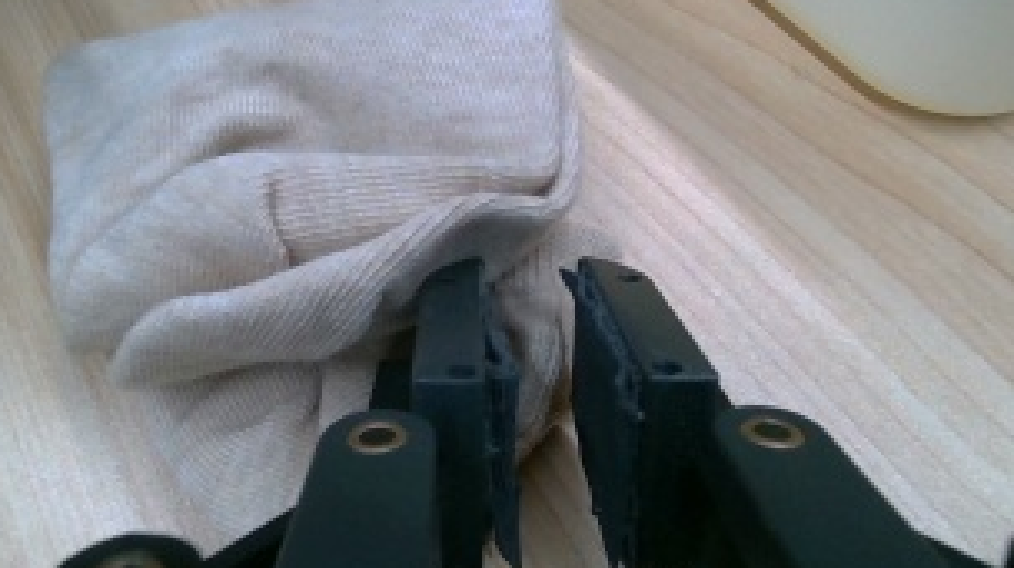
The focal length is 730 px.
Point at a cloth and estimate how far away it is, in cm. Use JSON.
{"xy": [347, 111], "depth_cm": 10.4}
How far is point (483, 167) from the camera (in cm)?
9.7
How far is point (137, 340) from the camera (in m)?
0.089
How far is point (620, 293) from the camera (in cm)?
8.6
